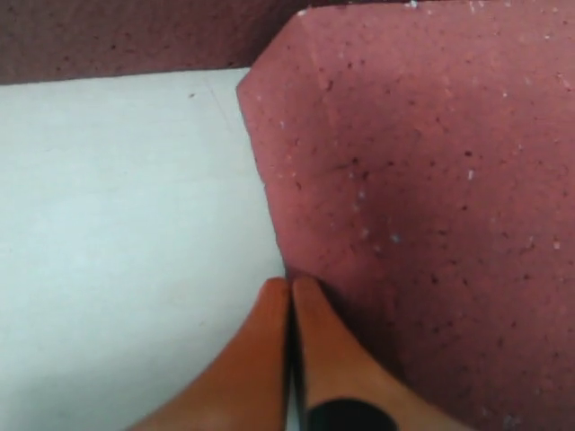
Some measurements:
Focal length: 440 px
In camera coordinates, the middle-row brick at (422, 197) has a depth of one hundred four millimetres.
Point (138, 309) sits one hundred twenty-one millimetres from the camera.
The range from the camera to point (198, 370) is one hundred twenty-four millimetres.
